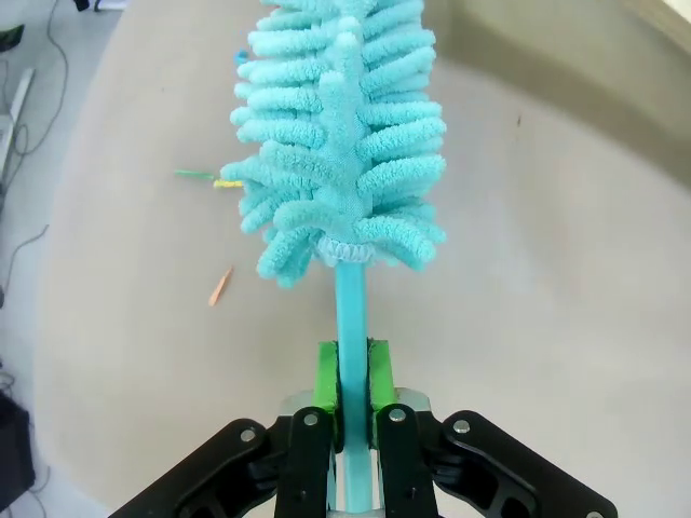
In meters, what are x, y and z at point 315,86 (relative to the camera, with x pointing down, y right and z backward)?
(-0.053, -0.009, -0.109)

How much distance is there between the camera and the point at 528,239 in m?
0.242

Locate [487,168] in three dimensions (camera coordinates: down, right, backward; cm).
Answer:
(-6.3, 9.2, -23.9)

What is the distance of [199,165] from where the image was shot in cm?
24.6

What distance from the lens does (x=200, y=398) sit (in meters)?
0.263

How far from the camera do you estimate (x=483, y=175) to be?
240 mm

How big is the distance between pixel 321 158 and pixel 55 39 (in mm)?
1640

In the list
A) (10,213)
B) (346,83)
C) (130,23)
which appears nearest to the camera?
(346,83)

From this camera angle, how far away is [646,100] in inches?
8.93

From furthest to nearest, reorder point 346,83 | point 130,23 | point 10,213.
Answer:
point 10,213 > point 130,23 > point 346,83

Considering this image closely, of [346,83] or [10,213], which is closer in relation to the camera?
[346,83]

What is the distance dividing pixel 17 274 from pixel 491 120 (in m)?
1.531

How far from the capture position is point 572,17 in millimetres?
224

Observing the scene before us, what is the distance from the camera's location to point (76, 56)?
3.267 ft

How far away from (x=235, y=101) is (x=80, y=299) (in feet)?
0.636

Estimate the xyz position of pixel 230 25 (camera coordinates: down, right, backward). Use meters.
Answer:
(-0.171, -0.082, -0.235)

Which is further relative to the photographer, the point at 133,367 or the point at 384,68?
the point at 133,367

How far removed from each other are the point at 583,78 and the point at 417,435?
0.273 m

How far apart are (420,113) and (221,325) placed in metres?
0.200

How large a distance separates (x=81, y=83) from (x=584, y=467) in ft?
5.026

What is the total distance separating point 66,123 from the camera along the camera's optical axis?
1019 millimetres

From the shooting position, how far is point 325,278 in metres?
0.250

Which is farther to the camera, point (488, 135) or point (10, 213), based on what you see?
point (10, 213)
